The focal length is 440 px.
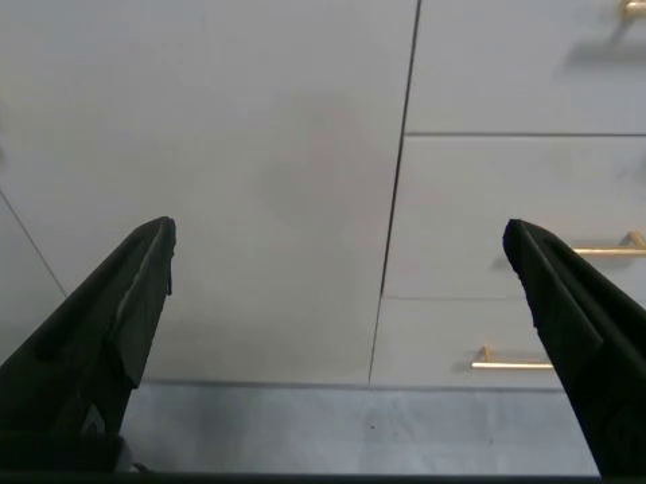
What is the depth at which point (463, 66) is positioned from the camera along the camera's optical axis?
0.320 m

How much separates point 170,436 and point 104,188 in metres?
0.469

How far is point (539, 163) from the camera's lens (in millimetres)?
381

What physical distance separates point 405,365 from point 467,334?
109 mm

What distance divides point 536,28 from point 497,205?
15.9 cm

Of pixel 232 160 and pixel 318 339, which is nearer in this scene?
pixel 232 160

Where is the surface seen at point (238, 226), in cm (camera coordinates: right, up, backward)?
(-8.4, 1.5, -43.8)

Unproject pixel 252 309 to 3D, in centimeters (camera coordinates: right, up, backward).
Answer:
(-8.7, -8.3, -54.3)

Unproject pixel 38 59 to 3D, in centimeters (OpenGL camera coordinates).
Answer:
(-20.9, 13.4, -31.6)

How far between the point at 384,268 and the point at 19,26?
0.379m

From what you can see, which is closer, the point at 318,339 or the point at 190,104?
the point at 190,104

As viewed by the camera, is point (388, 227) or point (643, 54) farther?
point (388, 227)

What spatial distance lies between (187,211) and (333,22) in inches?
8.71

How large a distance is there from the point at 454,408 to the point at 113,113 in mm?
651

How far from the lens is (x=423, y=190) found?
1.323 ft

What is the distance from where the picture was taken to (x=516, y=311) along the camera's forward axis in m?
0.533

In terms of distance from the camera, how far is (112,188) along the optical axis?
40.5 cm

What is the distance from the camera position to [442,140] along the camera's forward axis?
0.365 meters

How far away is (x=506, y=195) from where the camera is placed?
0.407 metres

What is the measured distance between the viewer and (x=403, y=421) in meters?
0.716

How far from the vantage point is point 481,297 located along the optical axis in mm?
517
